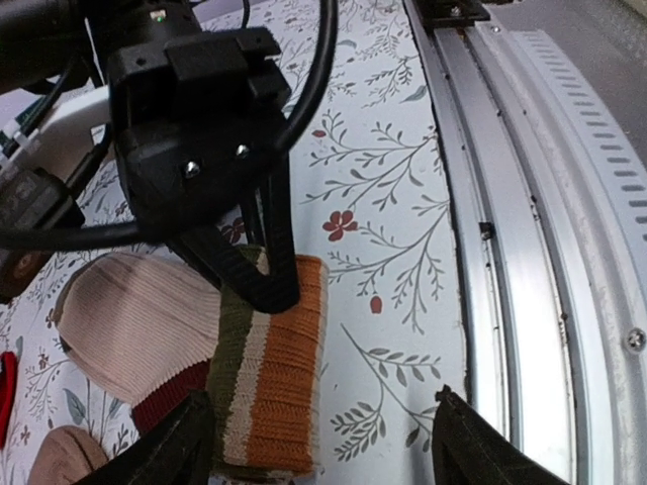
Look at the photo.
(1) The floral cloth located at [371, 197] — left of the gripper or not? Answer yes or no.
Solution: No
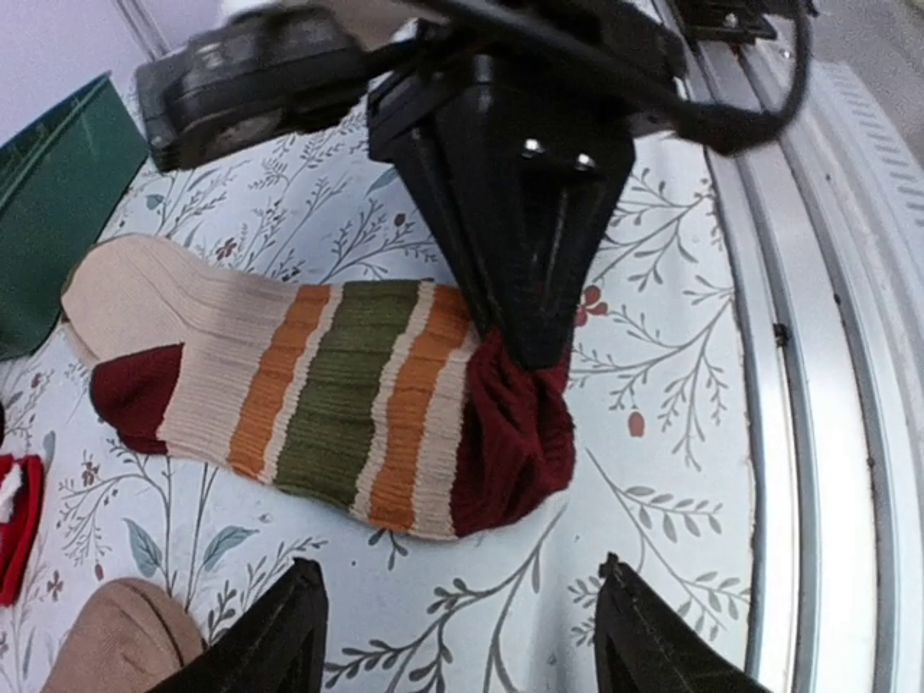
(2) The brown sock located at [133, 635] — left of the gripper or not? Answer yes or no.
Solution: Yes
